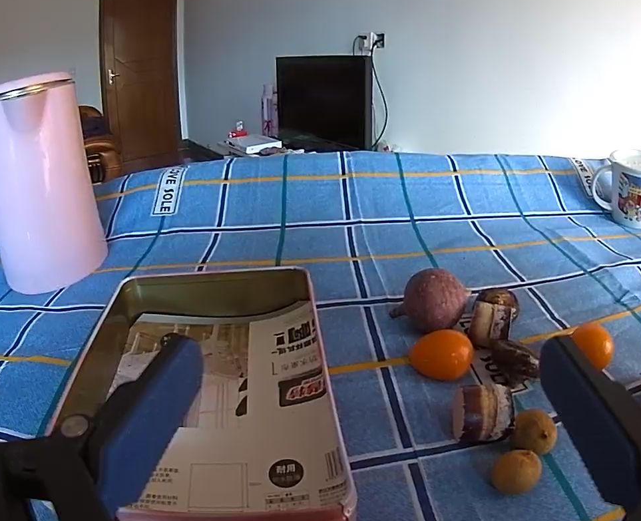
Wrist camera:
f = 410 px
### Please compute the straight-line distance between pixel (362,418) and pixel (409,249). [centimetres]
23.5

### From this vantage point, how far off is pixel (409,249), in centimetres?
42.9

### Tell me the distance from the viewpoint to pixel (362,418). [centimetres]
23.4

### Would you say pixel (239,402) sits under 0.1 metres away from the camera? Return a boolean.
False

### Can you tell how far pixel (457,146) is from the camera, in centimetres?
153.6

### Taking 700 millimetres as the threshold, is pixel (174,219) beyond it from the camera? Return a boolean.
False

